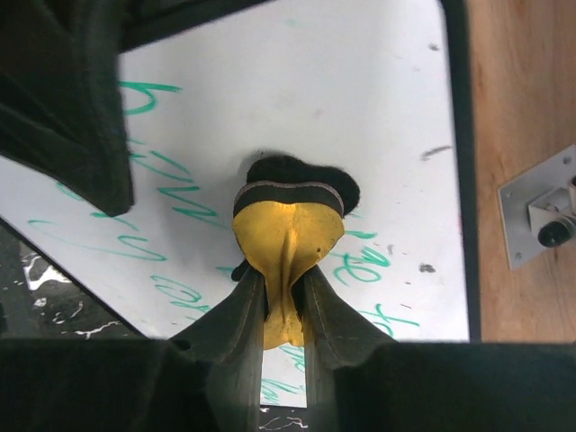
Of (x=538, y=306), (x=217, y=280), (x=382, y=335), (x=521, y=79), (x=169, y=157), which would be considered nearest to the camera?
(x=382, y=335)

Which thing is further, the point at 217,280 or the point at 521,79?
the point at 521,79

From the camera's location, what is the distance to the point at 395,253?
15.3 centimetres

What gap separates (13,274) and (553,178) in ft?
1.549

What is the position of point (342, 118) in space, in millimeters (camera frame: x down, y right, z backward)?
(-29, 16, -116)

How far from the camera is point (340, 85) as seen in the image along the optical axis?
0.358 feet

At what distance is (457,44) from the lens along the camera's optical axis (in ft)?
0.323

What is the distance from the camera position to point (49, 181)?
16.0 cm

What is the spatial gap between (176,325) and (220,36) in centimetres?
16.9

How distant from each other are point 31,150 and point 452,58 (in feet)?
0.444

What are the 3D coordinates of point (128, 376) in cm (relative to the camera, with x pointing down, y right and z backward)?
(1.3, -1.3, -3.2)

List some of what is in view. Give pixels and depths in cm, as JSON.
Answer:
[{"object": "yellow eraser", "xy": [289, 229], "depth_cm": 12.0}, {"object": "whiteboard", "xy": [339, 98], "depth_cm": 11.2}]

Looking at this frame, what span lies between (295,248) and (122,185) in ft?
0.226

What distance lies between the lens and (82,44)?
0.095 meters

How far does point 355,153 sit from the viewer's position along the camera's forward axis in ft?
0.405

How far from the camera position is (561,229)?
351mm

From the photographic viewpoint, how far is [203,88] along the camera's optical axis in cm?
11.7

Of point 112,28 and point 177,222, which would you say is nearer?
point 112,28
